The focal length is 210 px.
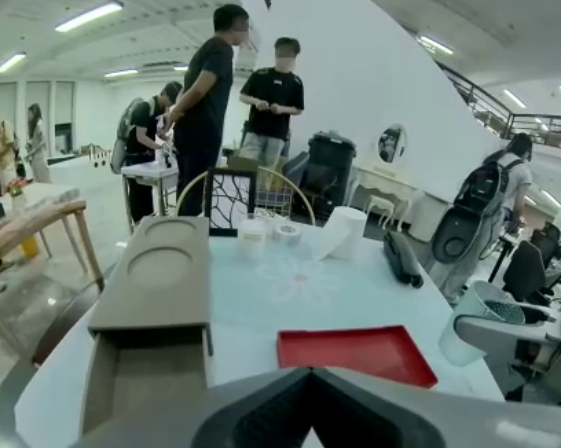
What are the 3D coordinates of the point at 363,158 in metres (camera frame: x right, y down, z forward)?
(1.160, -0.970, 2.834)

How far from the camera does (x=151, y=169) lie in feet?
5.441

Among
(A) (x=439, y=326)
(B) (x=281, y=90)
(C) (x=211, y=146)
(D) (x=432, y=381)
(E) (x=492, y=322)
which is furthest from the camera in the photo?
(B) (x=281, y=90)

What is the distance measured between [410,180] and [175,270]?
3.370 m

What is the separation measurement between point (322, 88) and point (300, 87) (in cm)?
104.4

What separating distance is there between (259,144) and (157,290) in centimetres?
190.3

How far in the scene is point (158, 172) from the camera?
1626 millimetres

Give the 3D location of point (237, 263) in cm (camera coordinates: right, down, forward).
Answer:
(-8.1, 7.1, 37.9)

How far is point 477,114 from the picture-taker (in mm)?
2935

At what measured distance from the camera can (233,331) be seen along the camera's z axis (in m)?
0.237

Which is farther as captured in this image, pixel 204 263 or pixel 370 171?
pixel 370 171

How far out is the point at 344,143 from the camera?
2.256 m

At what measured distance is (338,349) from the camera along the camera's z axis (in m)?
0.224

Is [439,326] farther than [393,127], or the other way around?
[393,127]

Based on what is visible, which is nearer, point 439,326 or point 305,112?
point 439,326

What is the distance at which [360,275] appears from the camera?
398 millimetres

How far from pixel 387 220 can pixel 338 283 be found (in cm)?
282.5

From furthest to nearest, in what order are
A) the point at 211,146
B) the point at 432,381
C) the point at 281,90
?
the point at 281,90
the point at 211,146
the point at 432,381

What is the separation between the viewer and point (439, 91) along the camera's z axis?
2364mm

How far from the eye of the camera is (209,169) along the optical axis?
470 millimetres

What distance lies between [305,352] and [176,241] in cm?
23.4

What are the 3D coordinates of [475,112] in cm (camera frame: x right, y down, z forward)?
(367.6, -245.4, 294.7)

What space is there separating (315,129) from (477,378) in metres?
3.048
